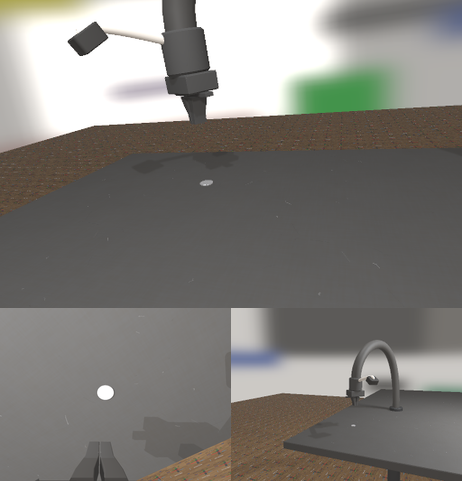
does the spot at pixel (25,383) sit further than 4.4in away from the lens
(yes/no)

yes

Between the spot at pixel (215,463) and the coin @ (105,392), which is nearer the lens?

Should be the coin @ (105,392).

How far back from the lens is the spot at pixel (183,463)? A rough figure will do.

Somewhere near 53in.

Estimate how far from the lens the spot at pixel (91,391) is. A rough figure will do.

I'd estimate 10in.

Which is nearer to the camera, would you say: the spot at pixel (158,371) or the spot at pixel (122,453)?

The spot at pixel (158,371) sits closer.

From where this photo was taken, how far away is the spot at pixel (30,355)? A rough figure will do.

Looks like 9in.

